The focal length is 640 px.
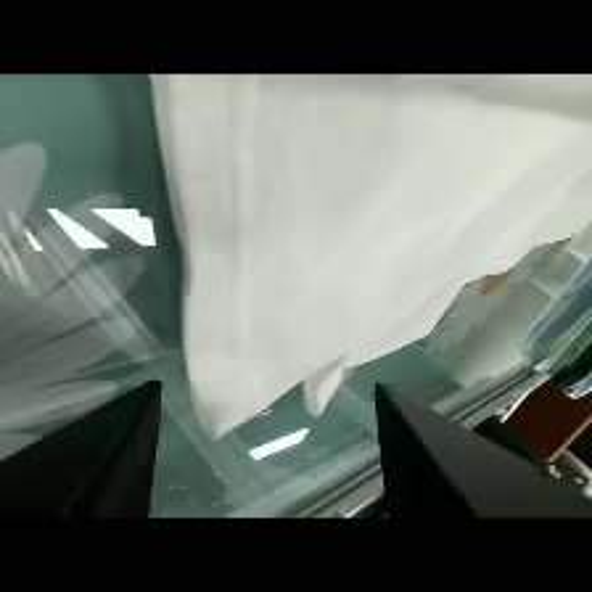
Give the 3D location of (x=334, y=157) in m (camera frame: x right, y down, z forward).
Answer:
(0.016, -0.039, 0.168)

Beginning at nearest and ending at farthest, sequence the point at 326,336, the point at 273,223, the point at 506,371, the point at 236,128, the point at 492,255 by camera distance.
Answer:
the point at 236,128
the point at 273,223
the point at 326,336
the point at 492,255
the point at 506,371

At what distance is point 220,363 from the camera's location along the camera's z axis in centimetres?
19.9

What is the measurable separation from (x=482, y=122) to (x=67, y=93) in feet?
0.49

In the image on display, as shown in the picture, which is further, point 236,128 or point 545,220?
point 545,220

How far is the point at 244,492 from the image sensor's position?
11.73 inches

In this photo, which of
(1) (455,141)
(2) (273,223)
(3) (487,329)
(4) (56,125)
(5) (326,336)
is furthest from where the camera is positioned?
(3) (487,329)

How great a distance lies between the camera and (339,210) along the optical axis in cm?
18.6

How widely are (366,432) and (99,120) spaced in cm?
29.5

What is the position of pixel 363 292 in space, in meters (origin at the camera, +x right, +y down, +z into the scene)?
(0.033, -0.005, 0.237)

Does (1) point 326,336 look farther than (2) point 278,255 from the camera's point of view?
Yes

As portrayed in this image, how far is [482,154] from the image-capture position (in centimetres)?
22.6

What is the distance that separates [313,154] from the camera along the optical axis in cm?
16.0

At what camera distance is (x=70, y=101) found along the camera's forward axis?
0.347 ft

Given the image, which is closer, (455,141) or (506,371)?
(455,141)

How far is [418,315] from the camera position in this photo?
296 mm

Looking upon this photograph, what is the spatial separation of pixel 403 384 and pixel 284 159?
229mm

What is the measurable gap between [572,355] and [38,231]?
30.27 inches

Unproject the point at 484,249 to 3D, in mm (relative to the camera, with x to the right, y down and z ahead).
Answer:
(98, -26, 296)

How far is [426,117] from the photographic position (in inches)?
7.31

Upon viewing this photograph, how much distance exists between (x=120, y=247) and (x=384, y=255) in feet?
0.38

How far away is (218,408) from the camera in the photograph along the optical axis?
0.22 meters

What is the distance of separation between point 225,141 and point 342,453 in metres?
0.27
